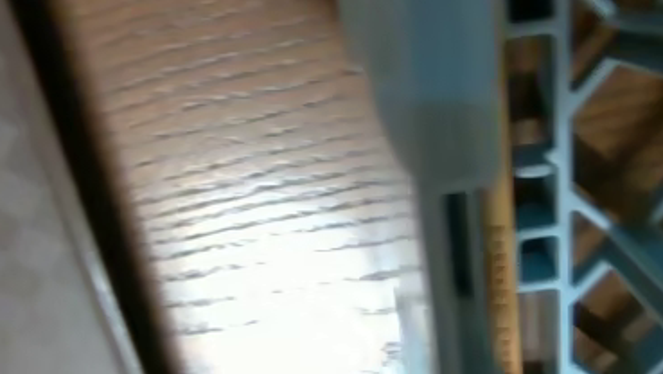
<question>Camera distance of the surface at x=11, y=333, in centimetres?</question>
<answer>18.1 centimetres from the camera.</answer>
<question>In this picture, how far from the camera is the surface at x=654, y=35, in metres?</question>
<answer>0.120 metres, roughly.</answer>
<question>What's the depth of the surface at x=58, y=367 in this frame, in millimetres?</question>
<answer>About 185 millimetres from the camera.</answer>
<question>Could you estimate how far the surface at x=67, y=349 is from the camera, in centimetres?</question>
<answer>That's 18.3 centimetres.</answer>
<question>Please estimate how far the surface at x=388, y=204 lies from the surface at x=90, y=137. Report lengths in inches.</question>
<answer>My estimate is 3.3 inches.</answer>
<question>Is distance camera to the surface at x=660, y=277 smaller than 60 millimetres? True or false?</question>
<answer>False</answer>
